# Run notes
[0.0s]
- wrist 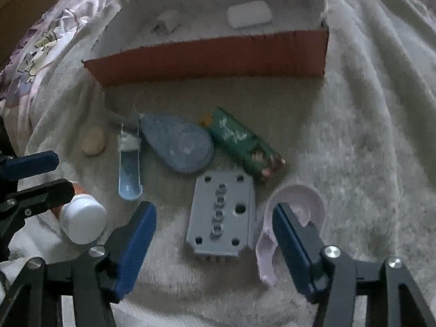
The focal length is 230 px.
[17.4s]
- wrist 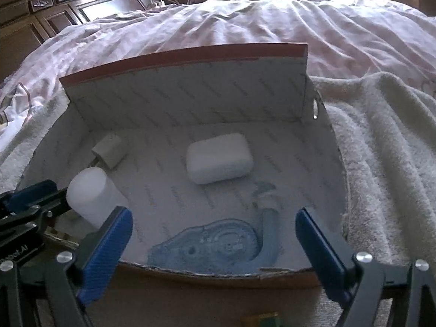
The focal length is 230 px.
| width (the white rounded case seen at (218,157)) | 4.0 centimetres. |
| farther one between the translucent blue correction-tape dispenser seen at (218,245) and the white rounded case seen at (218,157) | The white rounded case. |
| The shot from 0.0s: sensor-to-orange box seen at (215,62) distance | 20.4 centimetres. |
